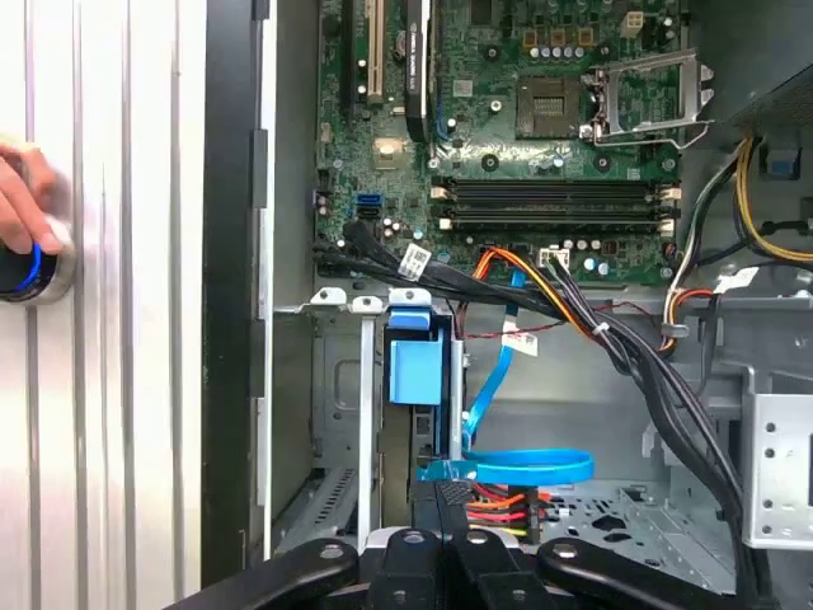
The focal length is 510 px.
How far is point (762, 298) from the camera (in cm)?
23.6
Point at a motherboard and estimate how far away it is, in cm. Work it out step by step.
Pixel: (466, 108)
Edges: (318, 137), (671, 144)
Span in pixels = √((671 - 318)² + (144 - 137)²) = 353 px
True span ≈ 23.7 cm
Distance = focal length × true span / span in pixels = 510 × 23.7 / 353 = 34.2 cm
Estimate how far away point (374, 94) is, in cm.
33.5
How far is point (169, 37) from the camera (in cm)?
38.1
